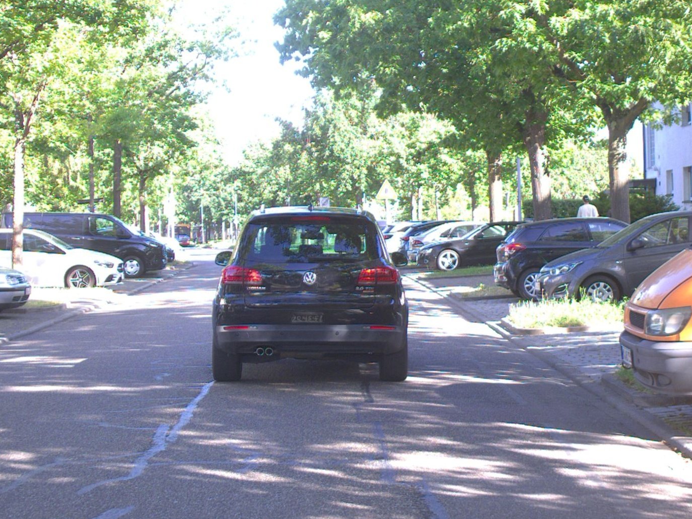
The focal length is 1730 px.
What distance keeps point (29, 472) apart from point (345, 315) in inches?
188

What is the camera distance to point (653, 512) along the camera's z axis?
29.9ft

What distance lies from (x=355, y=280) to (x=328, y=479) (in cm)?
510

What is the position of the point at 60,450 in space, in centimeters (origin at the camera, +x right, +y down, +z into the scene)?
(-194, 129, 1177)

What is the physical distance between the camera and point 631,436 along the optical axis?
12589 millimetres

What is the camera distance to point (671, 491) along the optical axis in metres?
9.96

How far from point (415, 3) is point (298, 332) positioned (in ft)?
81.6

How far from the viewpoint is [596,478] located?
34.3 feet

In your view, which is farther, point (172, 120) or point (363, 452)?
point (172, 120)

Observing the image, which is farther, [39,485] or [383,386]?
[383,386]

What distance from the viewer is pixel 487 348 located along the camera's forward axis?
21.1m

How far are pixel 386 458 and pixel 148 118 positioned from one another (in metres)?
43.2

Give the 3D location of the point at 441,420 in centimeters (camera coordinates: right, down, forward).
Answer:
(73, 124, 1334)

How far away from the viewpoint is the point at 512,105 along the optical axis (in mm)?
46639

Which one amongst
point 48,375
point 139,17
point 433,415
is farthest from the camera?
point 139,17

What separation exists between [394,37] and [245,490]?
2773cm

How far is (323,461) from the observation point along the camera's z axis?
11.1 m

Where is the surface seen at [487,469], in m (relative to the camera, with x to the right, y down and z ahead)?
(0.89, 1.30, 10.80)

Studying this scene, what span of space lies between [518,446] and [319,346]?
3.68 meters

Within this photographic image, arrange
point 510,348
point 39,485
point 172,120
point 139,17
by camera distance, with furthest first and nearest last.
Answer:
point 172,120 → point 139,17 → point 510,348 → point 39,485

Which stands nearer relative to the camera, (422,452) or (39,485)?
(39,485)

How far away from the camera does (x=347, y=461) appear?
11.1m

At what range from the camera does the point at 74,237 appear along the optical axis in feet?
136
